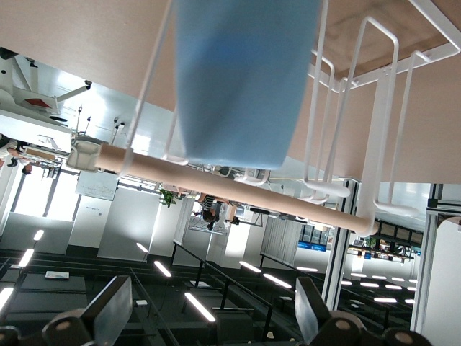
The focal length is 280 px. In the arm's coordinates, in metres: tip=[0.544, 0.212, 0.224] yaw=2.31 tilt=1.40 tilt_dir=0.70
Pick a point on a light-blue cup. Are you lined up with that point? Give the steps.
Light-blue cup: at (241, 79)
Spot straight below the gripper: (244, 146)
Offset right in the image ≈ -0.010 m
Offset up in the image ≈ 0.011 m
Image right, in the arm's axes = (cos(yaw), sin(yaw)) = (cos(2.31), sin(2.31)) = (-0.674, 0.739)
Image up, in the arm's axes = (-sin(yaw), cos(yaw)) = (-0.739, -0.674)
Move = offset right * image right + offset up * image up = -0.010 * (-0.674, 0.739) + 0.011 * (-0.739, -0.674) = (-0.001, -0.015) m
Goal = tip + move = (0.544, 0.212) + (-0.001, -0.015) = (0.543, 0.197) m
Distance to move = sqrt((-0.001)^2 + (-0.015)^2) = 0.015 m
Lined up (within 0.02 m)? 0.015 < 0.02, so yes
